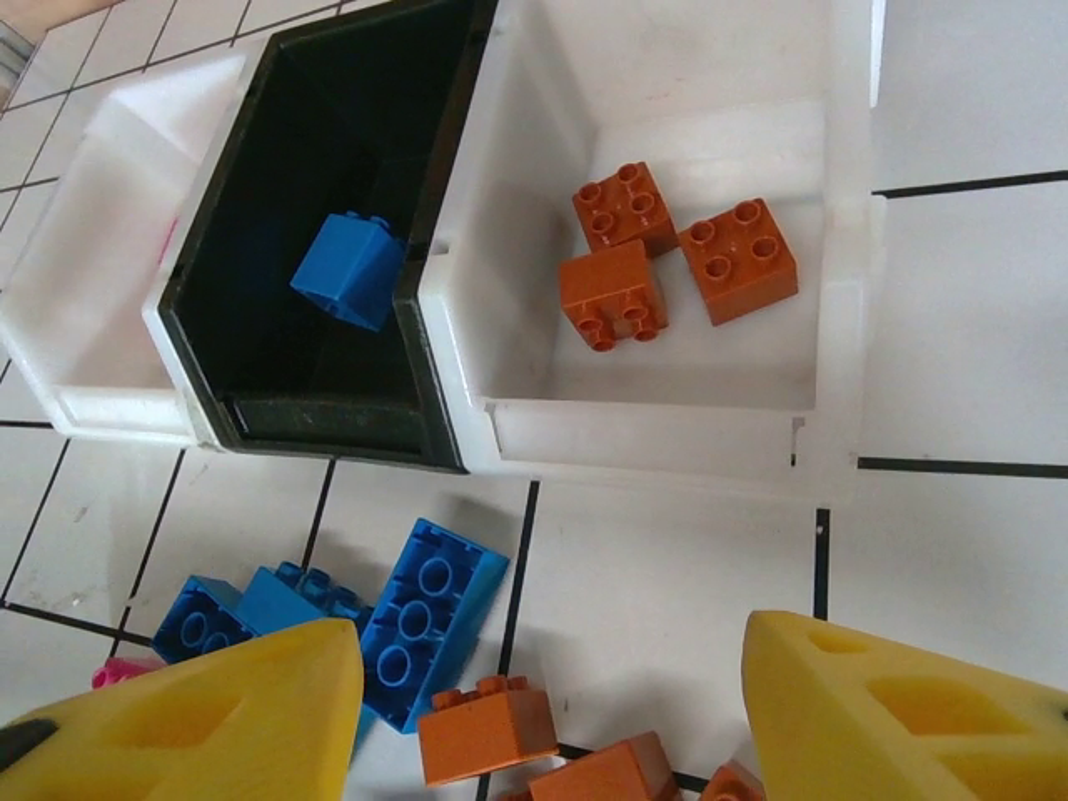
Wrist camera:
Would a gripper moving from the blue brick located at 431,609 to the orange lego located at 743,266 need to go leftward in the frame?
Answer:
no
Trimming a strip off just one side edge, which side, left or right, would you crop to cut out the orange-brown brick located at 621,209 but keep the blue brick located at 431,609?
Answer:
right
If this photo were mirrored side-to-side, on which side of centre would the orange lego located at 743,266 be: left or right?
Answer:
left
